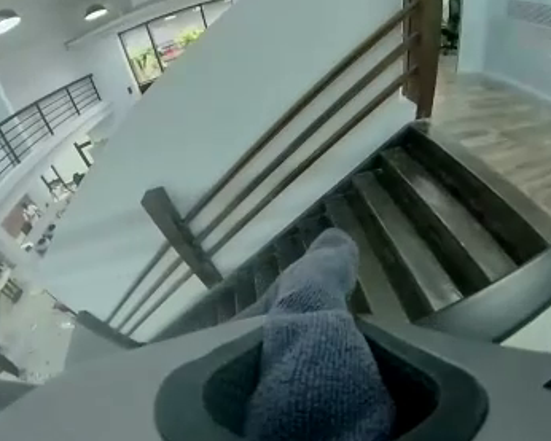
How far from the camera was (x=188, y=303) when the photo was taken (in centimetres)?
254.8

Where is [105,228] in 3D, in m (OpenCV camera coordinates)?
(-1.409, 0.085, 1.849)

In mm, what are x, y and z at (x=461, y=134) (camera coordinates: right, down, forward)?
(1140, -527, 1167)

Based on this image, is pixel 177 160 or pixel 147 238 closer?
pixel 177 160

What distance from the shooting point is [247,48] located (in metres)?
1.11

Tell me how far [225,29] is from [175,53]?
563.2 centimetres

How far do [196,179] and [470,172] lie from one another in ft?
5.39

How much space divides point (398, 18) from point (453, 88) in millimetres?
1274

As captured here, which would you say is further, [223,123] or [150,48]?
[150,48]

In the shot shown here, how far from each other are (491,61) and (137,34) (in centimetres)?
718.9

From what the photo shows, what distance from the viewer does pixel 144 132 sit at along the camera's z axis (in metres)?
1.38

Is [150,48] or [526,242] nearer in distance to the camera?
[526,242]

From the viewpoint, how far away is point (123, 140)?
1.40 m

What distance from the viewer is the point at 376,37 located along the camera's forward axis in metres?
1.04

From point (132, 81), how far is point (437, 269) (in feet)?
23.50

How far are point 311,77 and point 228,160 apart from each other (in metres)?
0.73

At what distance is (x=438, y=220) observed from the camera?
1.00 m

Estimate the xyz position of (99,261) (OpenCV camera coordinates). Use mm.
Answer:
(-1685, 413, 2106)

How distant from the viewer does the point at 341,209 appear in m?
1.59

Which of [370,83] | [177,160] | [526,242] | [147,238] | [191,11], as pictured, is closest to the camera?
[526,242]

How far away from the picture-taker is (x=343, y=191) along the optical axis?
1.66m

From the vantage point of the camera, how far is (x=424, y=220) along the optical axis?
1123 millimetres

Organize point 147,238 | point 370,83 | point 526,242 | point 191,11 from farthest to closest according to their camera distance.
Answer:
point 191,11
point 147,238
point 370,83
point 526,242
